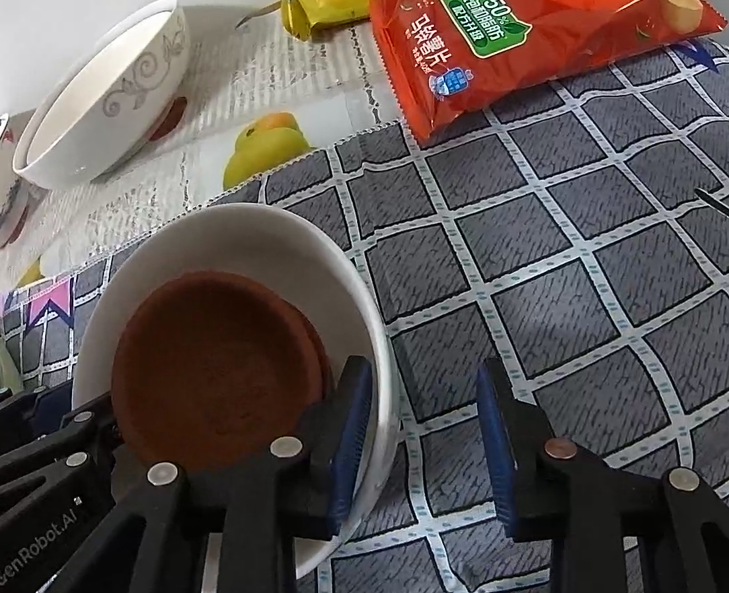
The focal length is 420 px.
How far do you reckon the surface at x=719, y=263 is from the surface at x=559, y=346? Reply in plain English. The distance from the surface at x=719, y=263 to the surface at x=559, y=346 is 2.9 inches.
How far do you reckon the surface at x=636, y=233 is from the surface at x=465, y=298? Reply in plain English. The distance from the surface at x=636, y=233 to the surface at x=465, y=298 is 2.9 inches.
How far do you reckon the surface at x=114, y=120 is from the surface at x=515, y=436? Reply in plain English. The distance from the surface at x=114, y=120 to the surface at x=515, y=436 is 11.4 inches.
